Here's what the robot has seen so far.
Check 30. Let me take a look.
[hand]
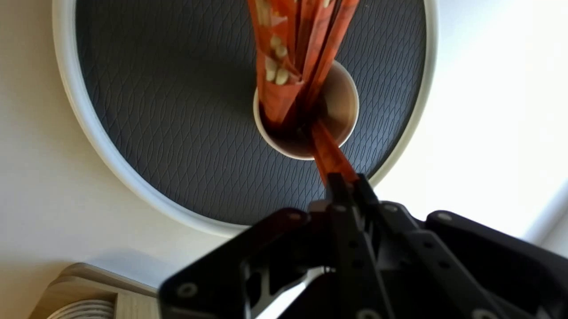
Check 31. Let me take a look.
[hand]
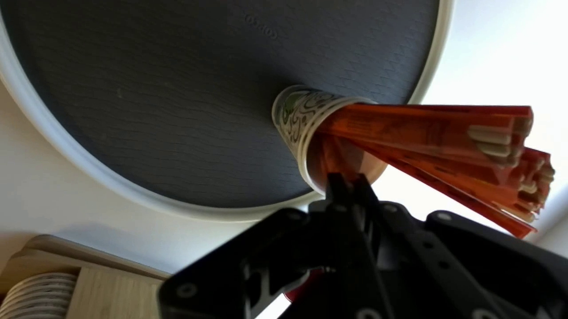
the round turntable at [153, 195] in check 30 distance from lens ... 350 millimetres
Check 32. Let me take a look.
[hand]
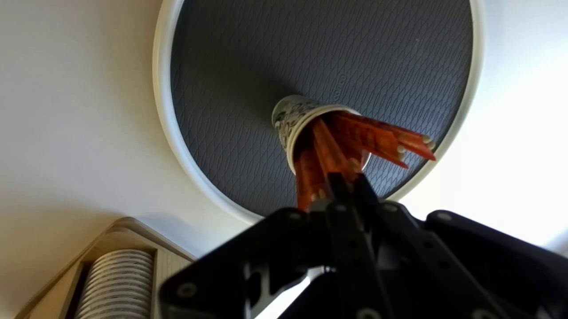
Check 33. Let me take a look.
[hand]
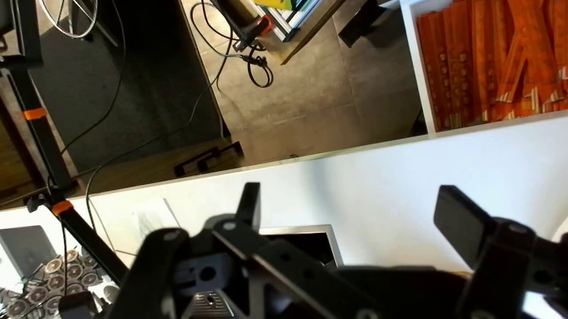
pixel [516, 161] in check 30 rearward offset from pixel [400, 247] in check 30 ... 535 millimetres
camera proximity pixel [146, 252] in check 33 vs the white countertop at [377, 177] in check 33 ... pixel [146, 252] in check 33
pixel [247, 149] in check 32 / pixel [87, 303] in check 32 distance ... 245 millimetres
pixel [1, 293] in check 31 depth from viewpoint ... 344 millimetres
